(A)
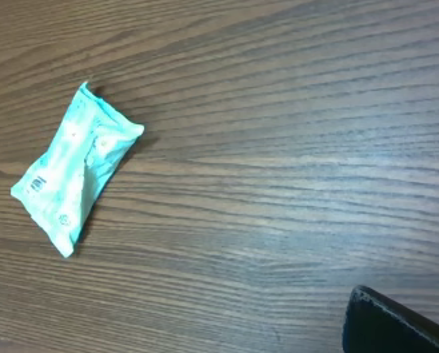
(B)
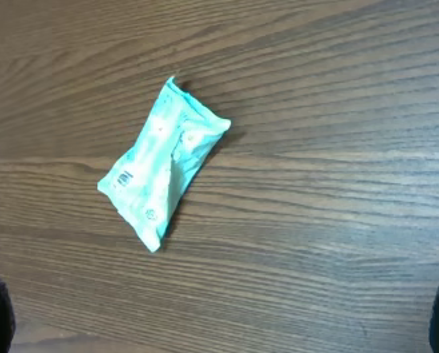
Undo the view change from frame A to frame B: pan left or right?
right
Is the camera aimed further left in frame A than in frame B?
no
